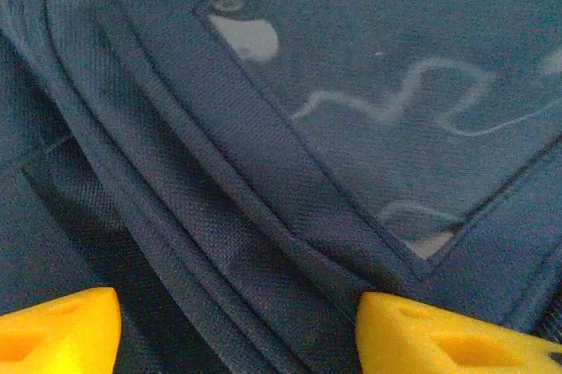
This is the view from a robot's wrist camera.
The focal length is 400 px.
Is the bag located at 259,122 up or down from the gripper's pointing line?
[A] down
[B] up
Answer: [B]
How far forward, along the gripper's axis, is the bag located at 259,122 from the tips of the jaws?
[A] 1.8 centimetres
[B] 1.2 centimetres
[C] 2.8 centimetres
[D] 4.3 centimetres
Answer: [C]
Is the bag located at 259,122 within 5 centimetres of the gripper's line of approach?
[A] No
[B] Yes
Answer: [B]
